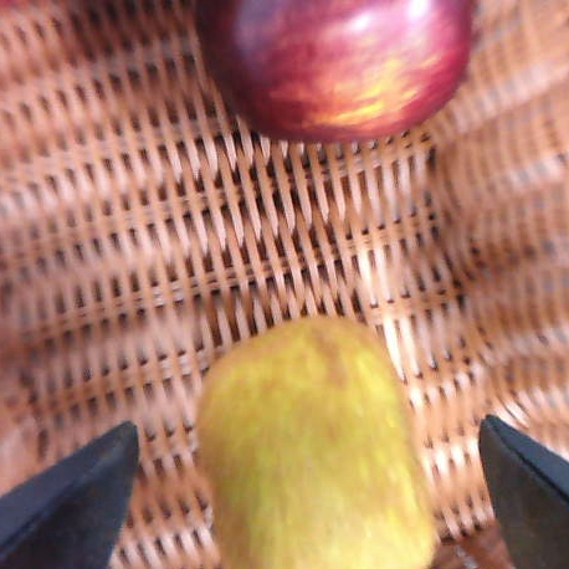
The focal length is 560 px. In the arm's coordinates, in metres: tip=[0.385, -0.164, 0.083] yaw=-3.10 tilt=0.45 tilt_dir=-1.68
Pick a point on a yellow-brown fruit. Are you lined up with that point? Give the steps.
Yellow-brown fruit: pixel (314, 461)
Going straight down, the gripper lands at: (315, 434)
Error right in the image ≈ 0.000 m
Error up in the image ≈ -0.005 m
Image right, in the arm's axes = (cos(yaw), sin(yaw)) = (cos(-3.10), sin(-3.10)) = (-0.999, -0.042)
Image up, in the arm's axes = (-sin(yaw), cos(yaw)) = (0.042, -0.999)
Move = error right · image right + error up · image up = 0.000 · (-0.999, -0.042) + (-0.005) · (0.042, -0.999) = (0.000, 0.005) m
Target = tip + move = (0.385, -0.164) + (0.000, 0.005) = (0.385, -0.159) m
Length of the move = √(0.000² + 0.005²) = 0.005 m
Lined up (within 0.02 m)? 0.005 < 0.02, so yes
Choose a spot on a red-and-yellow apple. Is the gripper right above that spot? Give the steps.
Red-and-yellow apple: pixel (333, 56)
Going straight down, the gripper lands at: (315, 434)
Error right in the image ≈ 0.004 m
Error up in the image ≈ 0.080 m
Image right, in the arm's axes = (cos(yaw), sin(yaw)) = (cos(-3.10), sin(-3.10)) = (-0.999, -0.042)
Image up, in the arm's axes = (-sin(yaw), cos(yaw)) = (0.042, -0.999)
Move = error right · image right + error up · image up = 0.004 · (-0.999, -0.042) + 0.080 · (0.042, -0.999) = (-0.001, -0.080) m
Target = tip + move = (0.385, -0.164) + (-0.001, -0.080) = (0.384, -0.244) m
Length of the move = √((-0.001)² + (-0.080)²) = 0.080 m
Lined up (within 0.02 m)? 0.080 ≥ 0.02, so no
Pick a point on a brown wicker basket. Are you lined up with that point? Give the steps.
Brown wicker basket: pixel (92, 224)
Going straight down, the gripper lands at: (315, 434)
Error right in the image ≈ -0.061 m
Error up in the image ≈ 0.055 m
Image right, in the arm's axes = (cos(yaw), sin(yaw)) = (cos(-3.10), sin(-3.10)) = (-0.999, -0.042)
Image up, in the arm's axes = (-sin(yaw), cos(yaw)) = (0.042, -0.999)
Move = error right · image right + error up · image up = -0.061 · (-0.999, -0.042) + 0.055 · (0.042, -0.999) = (0.063, -0.052) m
Target = tip + move = (0.385, -0.164) + (0.063, -0.052) = (0.448, -0.216) m
Length of the move = √(0.063² + (-0.052)²) = 0.082 m
Lined up (within 0.02 m)? 0.082 ≥ 0.02, so no
